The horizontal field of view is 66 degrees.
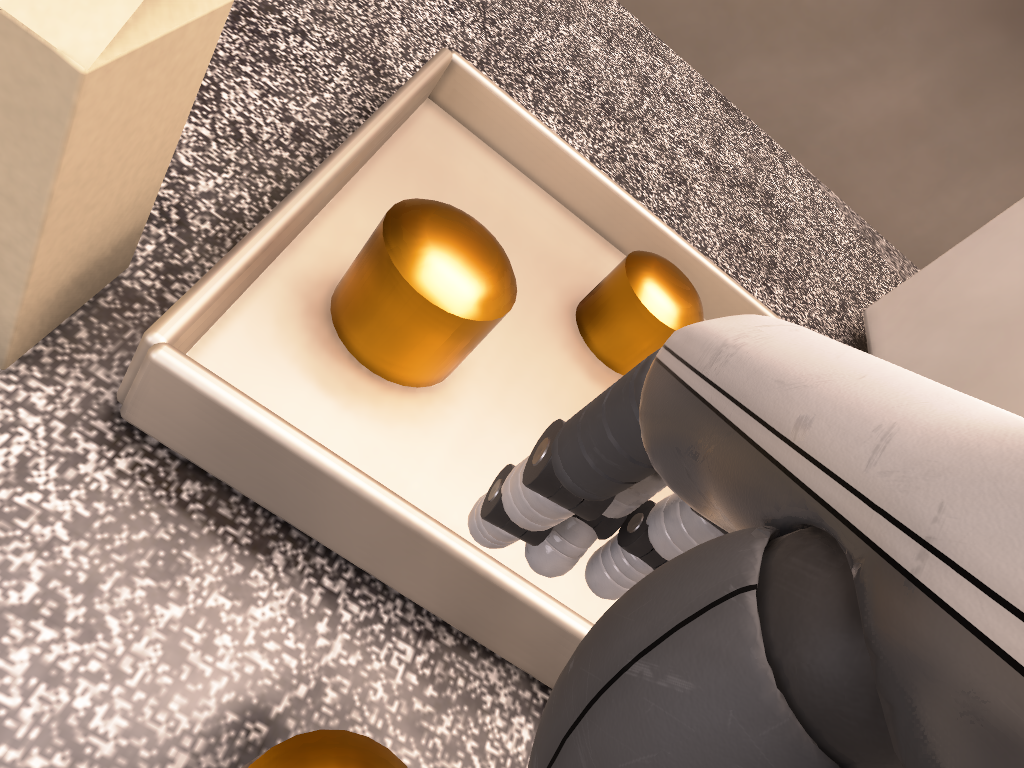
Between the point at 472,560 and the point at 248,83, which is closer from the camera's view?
the point at 472,560

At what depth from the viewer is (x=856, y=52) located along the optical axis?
1629mm

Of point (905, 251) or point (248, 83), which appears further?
point (905, 251)

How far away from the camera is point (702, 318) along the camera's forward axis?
0.574 m

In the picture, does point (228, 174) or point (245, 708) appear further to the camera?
point (228, 174)

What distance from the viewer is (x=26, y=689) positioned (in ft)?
0.930

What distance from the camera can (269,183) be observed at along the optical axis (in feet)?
1.648

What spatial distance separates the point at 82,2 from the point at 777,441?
0.240m

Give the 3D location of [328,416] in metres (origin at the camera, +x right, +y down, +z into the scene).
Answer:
(-0.096, 0.017, 0.410)

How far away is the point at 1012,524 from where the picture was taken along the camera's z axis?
0.264 feet

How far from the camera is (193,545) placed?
13.65 inches

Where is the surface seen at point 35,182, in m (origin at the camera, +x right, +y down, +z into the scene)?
(-0.162, -0.069, 0.268)

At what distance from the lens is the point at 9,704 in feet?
0.913

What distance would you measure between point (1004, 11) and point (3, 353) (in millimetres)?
1811

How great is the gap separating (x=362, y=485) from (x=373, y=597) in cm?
7.0

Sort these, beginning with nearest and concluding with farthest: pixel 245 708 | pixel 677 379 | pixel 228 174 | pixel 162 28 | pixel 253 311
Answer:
pixel 677 379 < pixel 162 28 < pixel 245 708 < pixel 253 311 < pixel 228 174

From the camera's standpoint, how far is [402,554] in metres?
0.365

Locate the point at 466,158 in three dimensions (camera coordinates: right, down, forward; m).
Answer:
(-0.036, -0.180, 0.629)

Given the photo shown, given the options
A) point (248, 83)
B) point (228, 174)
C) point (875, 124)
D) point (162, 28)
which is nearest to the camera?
point (162, 28)

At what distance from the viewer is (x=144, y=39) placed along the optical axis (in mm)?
257

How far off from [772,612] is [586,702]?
1.15 inches

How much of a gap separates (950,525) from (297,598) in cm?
32.3
